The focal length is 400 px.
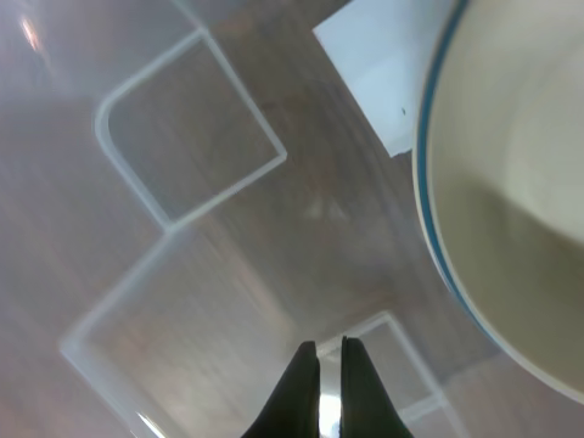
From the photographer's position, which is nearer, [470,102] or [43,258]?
[470,102]

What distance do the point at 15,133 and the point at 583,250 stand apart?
297mm

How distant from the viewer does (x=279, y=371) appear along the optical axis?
0.239 meters

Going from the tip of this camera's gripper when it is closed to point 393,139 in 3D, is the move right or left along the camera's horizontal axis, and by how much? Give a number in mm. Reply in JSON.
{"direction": "right", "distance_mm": 45}

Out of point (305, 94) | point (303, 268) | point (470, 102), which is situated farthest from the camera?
point (303, 268)

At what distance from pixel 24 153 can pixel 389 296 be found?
209mm

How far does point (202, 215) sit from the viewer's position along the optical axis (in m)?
0.216

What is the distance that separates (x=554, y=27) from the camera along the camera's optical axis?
163 mm

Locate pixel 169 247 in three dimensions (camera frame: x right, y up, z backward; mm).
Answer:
(-67, -16, -223)

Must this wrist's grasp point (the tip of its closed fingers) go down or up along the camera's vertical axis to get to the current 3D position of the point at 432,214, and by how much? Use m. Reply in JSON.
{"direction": "up", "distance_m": 0.036}

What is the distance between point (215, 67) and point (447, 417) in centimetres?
24.4

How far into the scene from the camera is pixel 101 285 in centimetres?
23.2

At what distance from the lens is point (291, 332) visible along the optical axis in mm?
231

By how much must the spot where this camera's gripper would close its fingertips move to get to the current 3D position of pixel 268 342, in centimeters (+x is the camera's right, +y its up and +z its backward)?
(-2.0, -3.8, -14.0)

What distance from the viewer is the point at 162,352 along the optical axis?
9.50 inches

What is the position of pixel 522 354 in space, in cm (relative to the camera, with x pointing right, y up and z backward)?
(9.5, -5.6, -15.6)

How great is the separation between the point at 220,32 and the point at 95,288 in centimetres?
15.7

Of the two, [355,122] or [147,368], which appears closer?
[355,122]

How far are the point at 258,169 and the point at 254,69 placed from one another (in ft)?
0.160

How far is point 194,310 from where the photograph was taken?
0.232 m

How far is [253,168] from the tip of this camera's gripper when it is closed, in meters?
0.130

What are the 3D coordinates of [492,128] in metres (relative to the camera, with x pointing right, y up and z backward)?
(0.091, 0.041, -0.172)

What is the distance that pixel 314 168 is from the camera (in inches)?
8.04

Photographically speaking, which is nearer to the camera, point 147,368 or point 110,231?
point 110,231

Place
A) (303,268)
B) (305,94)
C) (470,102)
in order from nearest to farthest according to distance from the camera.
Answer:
(470,102) < (305,94) < (303,268)

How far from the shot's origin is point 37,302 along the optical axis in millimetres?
238

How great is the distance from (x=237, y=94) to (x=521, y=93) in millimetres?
134
